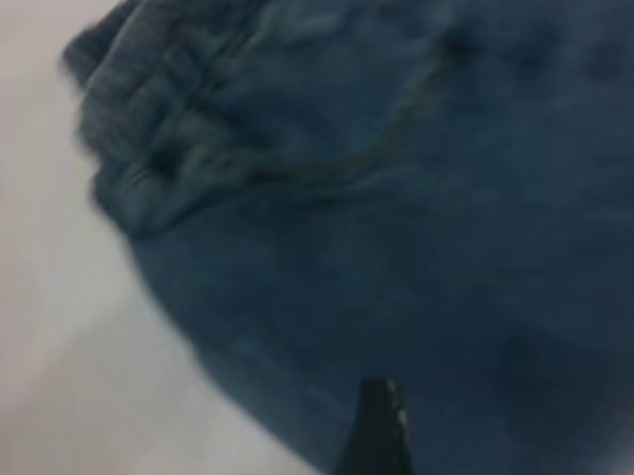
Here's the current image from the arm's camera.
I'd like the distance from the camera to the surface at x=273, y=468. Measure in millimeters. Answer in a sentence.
The distance from the camera to the surface at x=273, y=468 is 303 millimeters.
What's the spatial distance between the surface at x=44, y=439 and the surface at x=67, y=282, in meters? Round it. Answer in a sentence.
The actual distance between the surface at x=44, y=439 and the surface at x=67, y=282 is close to 0.10 meters.
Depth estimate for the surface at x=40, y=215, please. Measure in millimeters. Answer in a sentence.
The distance from the camera to the surface at x=40, y=215 is 384 millimeters.
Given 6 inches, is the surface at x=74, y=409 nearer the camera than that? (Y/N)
N.
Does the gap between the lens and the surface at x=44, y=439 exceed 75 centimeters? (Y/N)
N.
